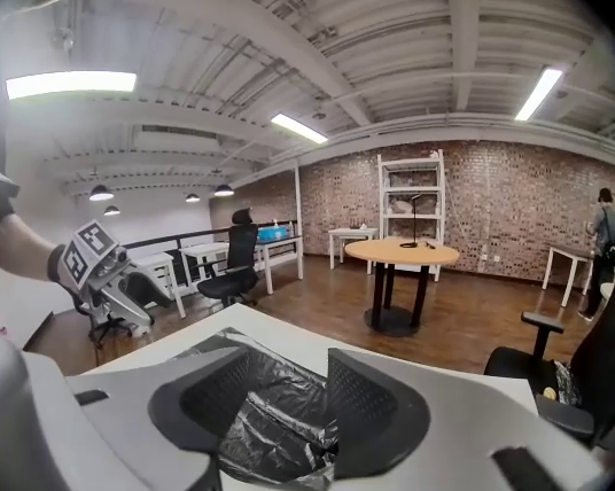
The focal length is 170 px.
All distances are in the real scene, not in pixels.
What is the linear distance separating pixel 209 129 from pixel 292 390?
3352mm

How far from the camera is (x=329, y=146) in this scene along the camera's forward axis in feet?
12.157

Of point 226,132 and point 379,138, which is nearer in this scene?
point 226,132

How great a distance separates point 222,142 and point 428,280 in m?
4.799

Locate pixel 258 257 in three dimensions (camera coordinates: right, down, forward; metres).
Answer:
(-1.034, 0.252, 3.568)

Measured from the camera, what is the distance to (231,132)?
2563mm

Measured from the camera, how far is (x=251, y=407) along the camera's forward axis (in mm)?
202

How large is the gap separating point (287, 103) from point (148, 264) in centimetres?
309.1

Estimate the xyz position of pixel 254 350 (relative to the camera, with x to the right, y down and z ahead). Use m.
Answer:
(-0.121, 0.243, 0.346)

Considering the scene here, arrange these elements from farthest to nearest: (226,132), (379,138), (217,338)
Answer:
(379,138), (226,132), (217,338)

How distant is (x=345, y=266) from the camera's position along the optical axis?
349.5 cm

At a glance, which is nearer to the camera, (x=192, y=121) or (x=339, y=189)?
(x=192, y=121)

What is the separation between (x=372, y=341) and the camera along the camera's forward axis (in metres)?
1.356

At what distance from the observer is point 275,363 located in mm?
310

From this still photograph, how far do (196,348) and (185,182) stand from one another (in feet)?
20.704

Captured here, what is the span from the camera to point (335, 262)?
3.833 meters

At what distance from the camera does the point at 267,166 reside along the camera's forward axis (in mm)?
4796

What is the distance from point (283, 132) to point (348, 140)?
1379 millimetres

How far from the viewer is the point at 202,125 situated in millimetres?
2140

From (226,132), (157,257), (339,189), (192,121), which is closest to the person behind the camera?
(157,257)

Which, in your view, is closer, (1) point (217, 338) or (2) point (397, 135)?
(1) point (217, 338)

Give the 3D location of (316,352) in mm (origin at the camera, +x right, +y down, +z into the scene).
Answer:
(23, 236, 343)

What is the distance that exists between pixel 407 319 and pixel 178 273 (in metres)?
3.330
